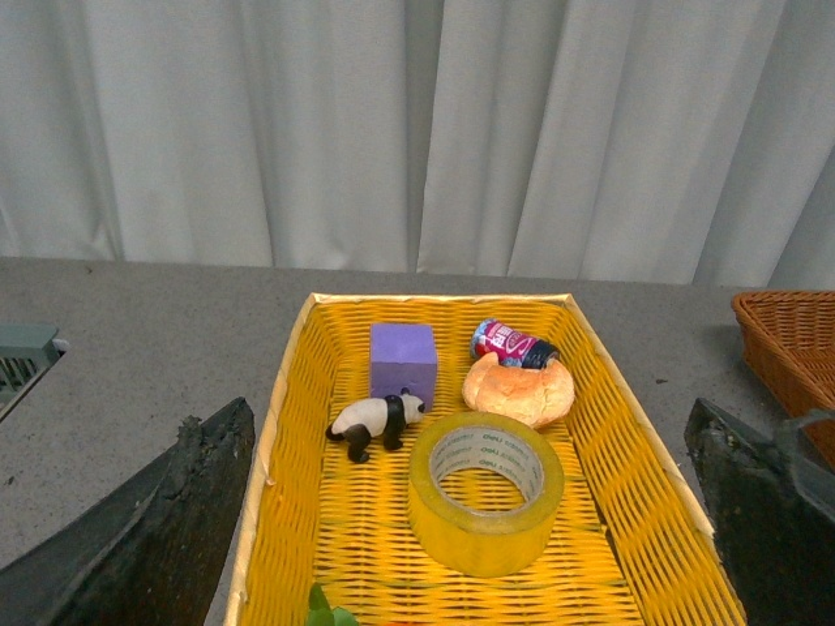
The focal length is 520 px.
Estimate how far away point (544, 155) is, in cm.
61.2
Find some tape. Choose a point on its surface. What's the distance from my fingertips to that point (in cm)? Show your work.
Where the fingertips would meet: pixel (470, 415), depth ≈ 10.2 cm
Tape: pixel (483, 535), depth ≈ 33.3 cm
Ahead = object depth − fingertip depth = 33.3 − 10.2 = 23.1 cm
Right of the fingertips ≈ 3.2 cm
Down from the fingertips ≈ 11.9 cm
Straight-line distance = √(ahead² + right² + down²) = √(23.1² + 3.2² + 11.9²) = 26.2 cm
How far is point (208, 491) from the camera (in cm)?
8.0
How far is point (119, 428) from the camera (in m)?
0.465
